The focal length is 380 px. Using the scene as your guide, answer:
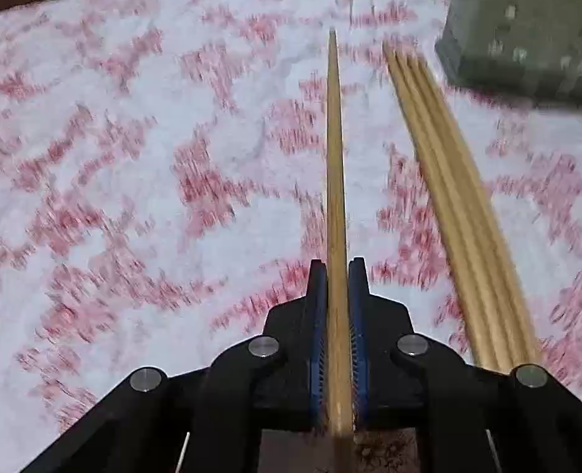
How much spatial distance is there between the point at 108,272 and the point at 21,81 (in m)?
0.186

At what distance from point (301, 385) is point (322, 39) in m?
0.225

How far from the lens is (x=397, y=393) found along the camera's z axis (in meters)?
0.068

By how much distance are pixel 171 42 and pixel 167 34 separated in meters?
0.013

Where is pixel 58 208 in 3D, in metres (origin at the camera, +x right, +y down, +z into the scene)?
(-0.112, -0.009, 0.160)

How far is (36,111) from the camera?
0.196 meters

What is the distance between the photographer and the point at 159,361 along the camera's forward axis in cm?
12.8

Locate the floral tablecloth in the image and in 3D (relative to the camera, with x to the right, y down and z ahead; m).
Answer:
(90, 175), at (-0.100, -0.026, 0.170)

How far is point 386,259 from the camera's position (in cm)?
14.9

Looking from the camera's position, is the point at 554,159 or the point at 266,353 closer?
the point at 266,353

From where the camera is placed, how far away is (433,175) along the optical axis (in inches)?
6.54

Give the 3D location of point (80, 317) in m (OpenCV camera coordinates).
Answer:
(-0.084, 0.035, 0.135)

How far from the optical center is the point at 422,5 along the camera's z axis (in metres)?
0.261

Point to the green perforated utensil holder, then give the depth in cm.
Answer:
[557,1], 14.2 cm

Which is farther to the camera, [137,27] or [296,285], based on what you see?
[137,27]

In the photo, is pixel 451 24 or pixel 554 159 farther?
pixel 451 24

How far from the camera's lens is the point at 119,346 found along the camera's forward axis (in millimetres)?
130

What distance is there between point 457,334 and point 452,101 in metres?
0.138

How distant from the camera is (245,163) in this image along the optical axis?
0.174 m
